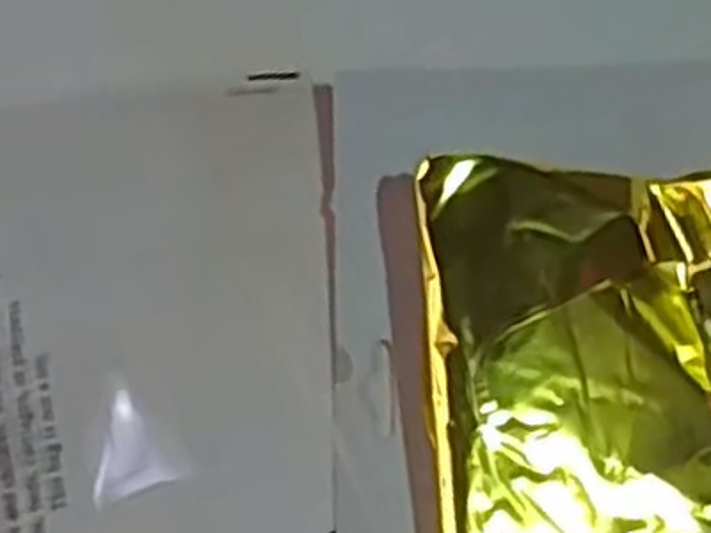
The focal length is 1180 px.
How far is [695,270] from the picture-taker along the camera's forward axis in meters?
0.33

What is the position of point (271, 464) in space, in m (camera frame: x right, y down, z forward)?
(-0.022, 0.053, 0.316)

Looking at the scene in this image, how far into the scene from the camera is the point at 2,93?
365 millimetres

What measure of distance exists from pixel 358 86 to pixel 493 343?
0.306 ft

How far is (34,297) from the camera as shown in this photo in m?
0.33

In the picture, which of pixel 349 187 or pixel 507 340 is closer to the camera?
pixel 507 340

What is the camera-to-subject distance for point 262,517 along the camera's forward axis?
1.020ft

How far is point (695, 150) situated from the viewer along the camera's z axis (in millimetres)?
336

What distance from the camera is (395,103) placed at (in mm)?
351

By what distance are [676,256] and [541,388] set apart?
60 millimetres

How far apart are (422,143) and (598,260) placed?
0.07 meters

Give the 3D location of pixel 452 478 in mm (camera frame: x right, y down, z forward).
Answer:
(25, 55, 303)

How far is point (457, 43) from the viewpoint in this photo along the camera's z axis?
0.36 metres

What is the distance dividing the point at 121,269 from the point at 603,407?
137 millimetres

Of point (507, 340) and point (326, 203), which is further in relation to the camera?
point (326, 203)

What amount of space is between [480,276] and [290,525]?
8.2cm

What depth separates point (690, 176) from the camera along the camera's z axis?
0.33 meters

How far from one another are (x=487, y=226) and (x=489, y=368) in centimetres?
3.9

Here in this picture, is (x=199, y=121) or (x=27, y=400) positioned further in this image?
(x=199, y=121)

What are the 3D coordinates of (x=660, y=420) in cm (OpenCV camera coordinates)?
(8.2, 4.2, 31.1)

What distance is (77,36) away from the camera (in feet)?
1.22
